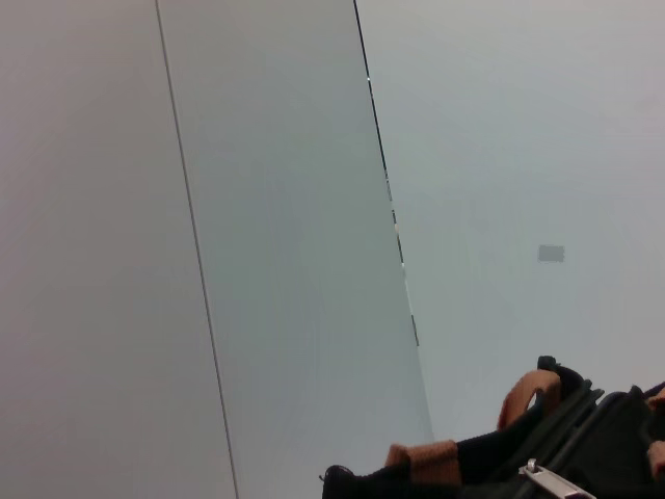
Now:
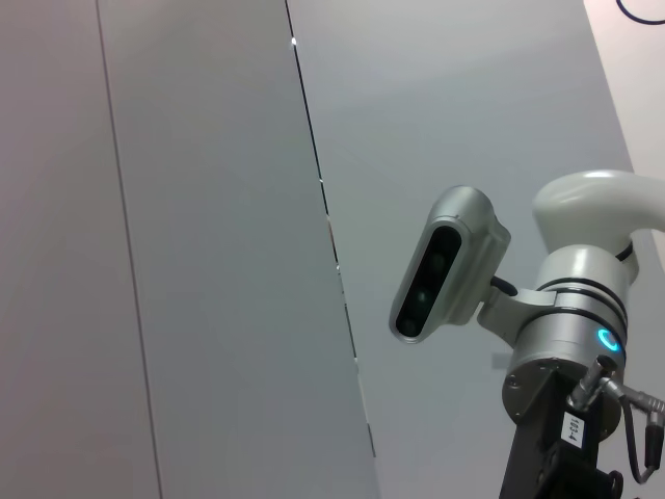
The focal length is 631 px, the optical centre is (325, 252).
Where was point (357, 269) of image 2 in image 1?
[404, 163]
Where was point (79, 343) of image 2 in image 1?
[136, 222]
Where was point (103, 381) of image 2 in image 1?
[160, 258]
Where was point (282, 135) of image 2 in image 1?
[327, 22]
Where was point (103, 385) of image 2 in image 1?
[160, 262]
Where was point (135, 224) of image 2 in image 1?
[183, 109]
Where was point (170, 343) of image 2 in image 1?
[221, 227]
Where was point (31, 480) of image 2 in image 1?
[99, 343]
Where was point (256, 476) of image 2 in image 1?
[305, 354]
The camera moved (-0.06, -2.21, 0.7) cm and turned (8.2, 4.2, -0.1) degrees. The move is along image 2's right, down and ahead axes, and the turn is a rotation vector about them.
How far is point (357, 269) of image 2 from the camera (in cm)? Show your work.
In image 1: (404, 163)
Lens distortion: small
With the camera's turn undone = (404, 163) rotated by (-8.2, -4.2, 0.1) degrees = (357, 254)
Disparity in y = 254 - 269 = -15 px
Pixels from centre = 254 - 252 = 2 px
Depth = (focal length * move down - pixels from centre * move ahead) / disparity = (631 * (-2.21) - 2 * 0.7) / (-15) = (-1394.51 - 1.4) / (-15) = -1395.91 / (-15) = 93.1 cm
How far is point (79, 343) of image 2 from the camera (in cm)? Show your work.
In image 1: (136, 222)
Lens distortion: small
With the camera's turn undone = (136, 222) rotated by (-8.2, -4.2, 0.1) degrees = (84, 313)
Disparity in y = 313 - 343 = -30 px
Pixels from centre = 313 - 252 = 61 px
Depth = (focal length * move down - pixels from centre * move ahead) / disparity = (631 * (-2.21) - 61 * 0.7) / (-30) = (-1394.51 - 42.7) / (-30) = -1437.21 / (-30) = 47.9 cm
